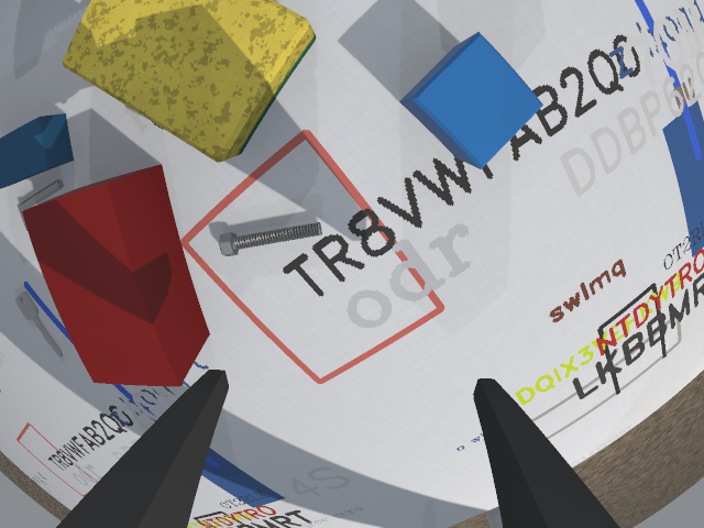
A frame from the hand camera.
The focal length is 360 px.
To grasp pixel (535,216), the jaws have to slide right.
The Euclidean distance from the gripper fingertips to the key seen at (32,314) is 22 centimetres.
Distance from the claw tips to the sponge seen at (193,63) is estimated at 13 centimetres.
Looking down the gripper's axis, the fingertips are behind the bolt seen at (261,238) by 5 centimetres.
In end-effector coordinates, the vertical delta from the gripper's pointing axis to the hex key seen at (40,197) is 6 centimetres up.
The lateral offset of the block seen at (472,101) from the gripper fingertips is 4 centimetres right.
